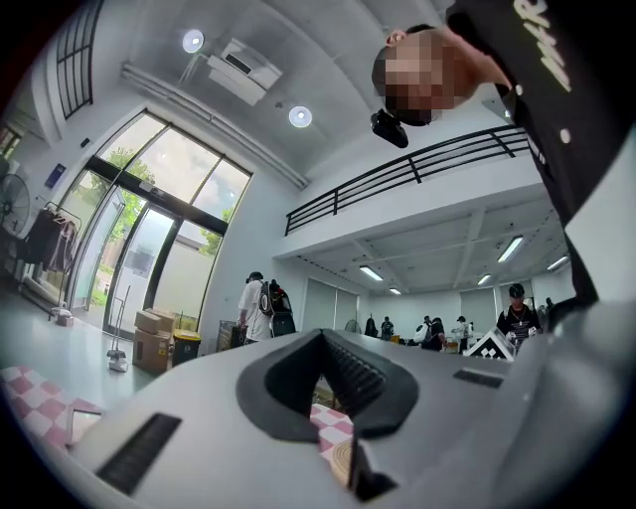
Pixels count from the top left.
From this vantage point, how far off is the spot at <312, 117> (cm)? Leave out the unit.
314.8
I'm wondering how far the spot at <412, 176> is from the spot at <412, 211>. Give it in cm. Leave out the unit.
84.7
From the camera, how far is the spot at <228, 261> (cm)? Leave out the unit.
267.0
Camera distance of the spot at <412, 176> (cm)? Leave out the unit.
195.8
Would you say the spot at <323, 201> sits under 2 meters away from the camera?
no
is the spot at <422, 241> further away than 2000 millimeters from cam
yes
